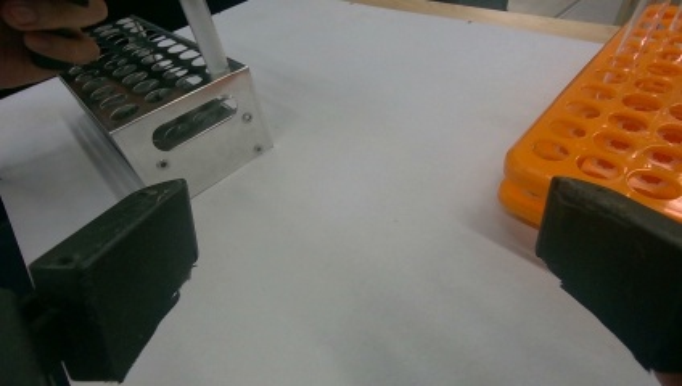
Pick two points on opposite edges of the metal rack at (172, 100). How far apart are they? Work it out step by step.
Physical span ≈ 9.6 cm
Edge pixels: (106, 136), (228, 58)
Span in pixels = sqrt((228 - 106)^2 + (136 - 58)^2) = 145 px
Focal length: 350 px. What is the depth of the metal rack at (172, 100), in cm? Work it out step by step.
Depth = focal length * physical span / span in pixels = 350 * 9.6 / 145 = 23.2 cm
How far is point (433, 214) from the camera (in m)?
0.225
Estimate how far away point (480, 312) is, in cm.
17.5
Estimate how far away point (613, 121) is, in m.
0.194
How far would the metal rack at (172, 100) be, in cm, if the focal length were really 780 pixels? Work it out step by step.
Depth = focal length * physical span / span in pixels = 780 * 9.6 / 145 = 51.6 cm
